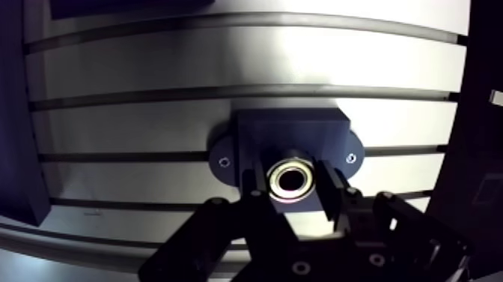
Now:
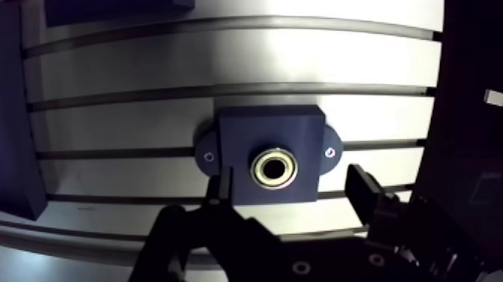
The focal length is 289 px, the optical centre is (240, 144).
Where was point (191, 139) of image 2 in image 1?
[205, 143]
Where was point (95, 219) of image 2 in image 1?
[101, 224]
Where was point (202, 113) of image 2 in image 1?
[217, 116]
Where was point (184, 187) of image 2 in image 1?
[197, 194]
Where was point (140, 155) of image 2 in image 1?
[150, 159]
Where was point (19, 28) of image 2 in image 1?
[21, 21]
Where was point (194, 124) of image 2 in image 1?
[208, 128]
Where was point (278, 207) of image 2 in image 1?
[294, 214]
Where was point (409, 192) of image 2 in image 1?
[427, 199]
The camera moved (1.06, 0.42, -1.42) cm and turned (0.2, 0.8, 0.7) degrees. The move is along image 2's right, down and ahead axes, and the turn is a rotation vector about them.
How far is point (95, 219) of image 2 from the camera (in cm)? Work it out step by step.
Match in image 1: (101, 224)
Lens distortion: too large to triangulate
Depth ~ 26.6 cm
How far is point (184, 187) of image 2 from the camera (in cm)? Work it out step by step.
Match in image 1: (197, 194)
Lens distortion: small
With the camera's turn undone = (197, 194) rotated by (-0.2, -0.8, -0.7) degrees = (193, 196)
Shift in x = 193 - 184 = 9 px, too small to triangulate
Depth ~ 24.9 cm
